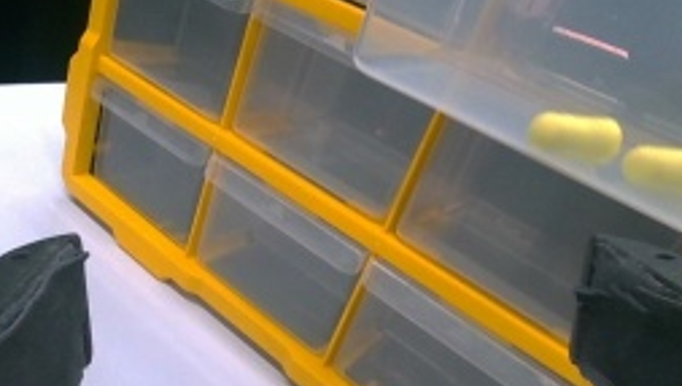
1. the depth at the spot at pixel (548, 144) (centimetres)? No need to be exact. Don't use digits.
Seventeen centimetres
2. Work out whether the spot at pixel (634, 379) or the spot at pixel (106, 166) is the more distant one.
The spot at pixel (106, 166)
3. At what distance from the camera does the spot at pixel (57, 9) appear (centimetres)? No need to be exact. Don't use digits.
One hundred nine centimetres
4. What is the depth value of the spot at pixel (168, 279) (centimetres)? No need to be exact. Don't use digits.
Thirty-nine centimetres
5. Checking: how far is the spot at pixel (394, 17) from my camera right now (centimetres)? No need to be exact. Don't use digits.
Eighteen centimetres
6. How far off is the spot at pixel (559, 41) from whoever took this picture (centimetres)? No need to be exact. Don't use digits.
Seventeen centimetres
